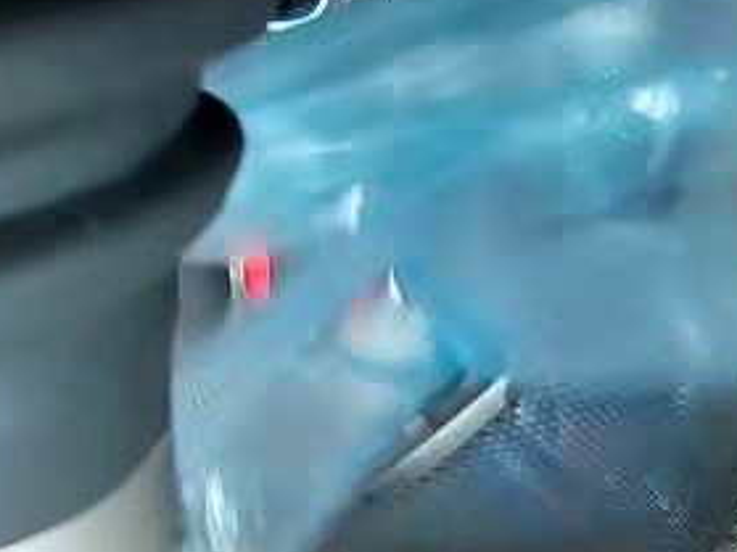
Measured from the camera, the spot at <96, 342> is 2.8 inches away.
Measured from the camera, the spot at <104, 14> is 2.0 inches away.
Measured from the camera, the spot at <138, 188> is 2.5 inches away.
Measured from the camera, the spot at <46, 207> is 2.3 inches away.
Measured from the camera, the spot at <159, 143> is 2.5 inches away.
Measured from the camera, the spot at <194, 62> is 2.3 inches away.
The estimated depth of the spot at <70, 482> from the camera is 3.2 inches.
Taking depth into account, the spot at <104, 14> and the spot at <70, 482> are 2.0 inches apart.
